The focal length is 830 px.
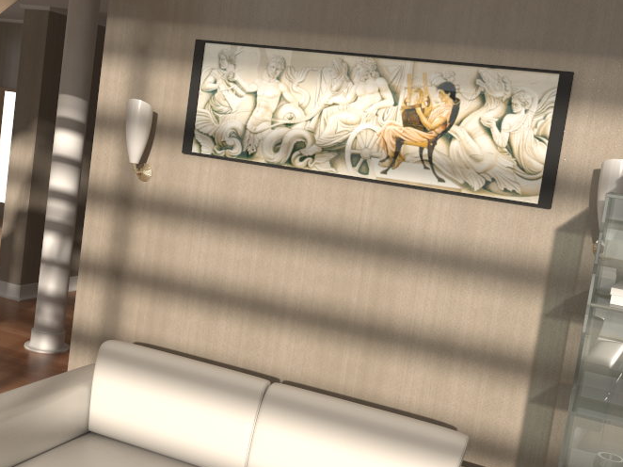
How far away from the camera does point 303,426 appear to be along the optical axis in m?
2.95

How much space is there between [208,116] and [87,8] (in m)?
2.22

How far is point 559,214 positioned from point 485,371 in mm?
644

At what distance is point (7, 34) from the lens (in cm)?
801

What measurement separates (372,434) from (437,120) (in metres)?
1.18

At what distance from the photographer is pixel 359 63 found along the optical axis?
3272mm

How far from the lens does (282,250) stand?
3448 mm

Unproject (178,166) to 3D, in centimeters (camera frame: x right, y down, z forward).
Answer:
(-58, -29, 360)

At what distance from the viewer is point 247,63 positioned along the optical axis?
344 cm

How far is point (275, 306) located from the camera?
11.4 feet

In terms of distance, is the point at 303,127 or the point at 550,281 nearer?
the point at 550,281

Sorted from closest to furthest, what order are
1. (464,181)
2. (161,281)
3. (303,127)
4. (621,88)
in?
1. (621,88)
2. (464,181)
3. (303,127)
4. (161,281)

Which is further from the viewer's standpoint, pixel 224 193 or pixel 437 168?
pixel 224 193

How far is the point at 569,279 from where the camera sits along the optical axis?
120 inches

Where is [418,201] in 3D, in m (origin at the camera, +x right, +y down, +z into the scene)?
(0.41, -0.13, 3.23)

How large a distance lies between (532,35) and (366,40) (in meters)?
0.62

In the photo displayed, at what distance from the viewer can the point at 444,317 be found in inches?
127

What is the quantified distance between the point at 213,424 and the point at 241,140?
117cm

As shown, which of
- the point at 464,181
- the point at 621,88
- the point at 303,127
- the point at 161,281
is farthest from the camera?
the point at 161,281

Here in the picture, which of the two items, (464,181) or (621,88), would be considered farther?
(464,181)

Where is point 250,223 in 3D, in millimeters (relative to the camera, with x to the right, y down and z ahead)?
(-255, -42, 3494)

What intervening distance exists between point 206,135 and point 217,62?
0.31 meters

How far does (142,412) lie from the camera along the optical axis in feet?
10.4
